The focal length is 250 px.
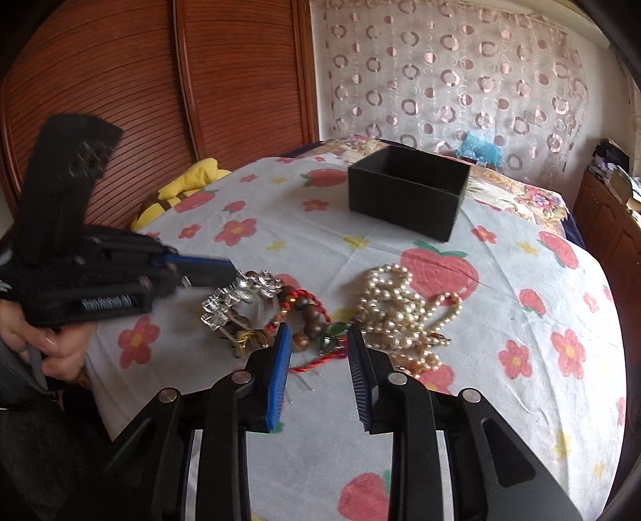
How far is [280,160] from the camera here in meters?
0.47

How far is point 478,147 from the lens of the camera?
1.48m

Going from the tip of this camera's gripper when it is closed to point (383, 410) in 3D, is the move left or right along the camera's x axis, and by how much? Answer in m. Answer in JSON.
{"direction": "right", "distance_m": 0.019}

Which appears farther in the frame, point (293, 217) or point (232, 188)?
point (232, 188)

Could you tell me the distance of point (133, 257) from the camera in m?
0.14

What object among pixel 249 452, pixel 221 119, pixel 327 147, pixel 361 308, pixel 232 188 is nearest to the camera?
pixel 249 452

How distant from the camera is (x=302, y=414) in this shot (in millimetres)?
133

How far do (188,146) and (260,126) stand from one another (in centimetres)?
38.6

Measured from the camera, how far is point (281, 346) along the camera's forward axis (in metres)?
0.10

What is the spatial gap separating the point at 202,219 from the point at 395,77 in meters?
2.07

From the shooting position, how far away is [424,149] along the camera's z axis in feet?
5.90

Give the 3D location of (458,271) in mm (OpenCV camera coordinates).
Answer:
(133, 2, 209)

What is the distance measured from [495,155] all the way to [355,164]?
74.77 inches

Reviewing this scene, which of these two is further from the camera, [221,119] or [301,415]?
[221,119]

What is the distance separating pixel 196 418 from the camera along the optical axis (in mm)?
62

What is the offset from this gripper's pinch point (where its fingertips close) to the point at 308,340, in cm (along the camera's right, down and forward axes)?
(-0.9, 1.2, 3.6)

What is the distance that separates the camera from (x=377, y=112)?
1.80m

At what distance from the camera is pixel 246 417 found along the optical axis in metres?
0.06

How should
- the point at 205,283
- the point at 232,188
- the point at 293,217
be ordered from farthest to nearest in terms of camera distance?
the point at 232,188
the point at 293,217
the point at 205,283

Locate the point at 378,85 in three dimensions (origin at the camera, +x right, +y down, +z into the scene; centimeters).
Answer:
(50.1, -156.8, 161.8)

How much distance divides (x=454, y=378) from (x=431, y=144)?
83.90 inches

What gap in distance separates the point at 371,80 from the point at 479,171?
129.6 cm

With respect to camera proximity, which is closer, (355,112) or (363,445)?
(363,445)

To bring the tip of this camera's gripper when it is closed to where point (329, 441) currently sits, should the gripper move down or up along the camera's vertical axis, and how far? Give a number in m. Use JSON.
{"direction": "down", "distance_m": 0.064}

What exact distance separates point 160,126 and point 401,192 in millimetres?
886

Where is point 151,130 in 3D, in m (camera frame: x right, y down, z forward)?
(-0.593, -0.494, 0.614)

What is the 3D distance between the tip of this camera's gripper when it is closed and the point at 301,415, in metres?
0.05
